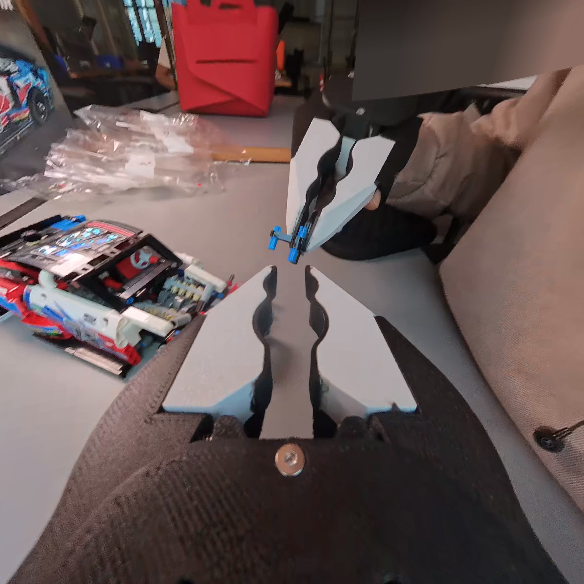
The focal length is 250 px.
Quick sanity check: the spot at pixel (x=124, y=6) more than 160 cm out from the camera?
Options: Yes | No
Yes

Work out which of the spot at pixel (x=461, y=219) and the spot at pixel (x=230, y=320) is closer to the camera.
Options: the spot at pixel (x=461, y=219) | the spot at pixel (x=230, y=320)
the spot at pixel (x=230, y=320)

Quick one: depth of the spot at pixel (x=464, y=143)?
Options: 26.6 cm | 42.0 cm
26.6 cm

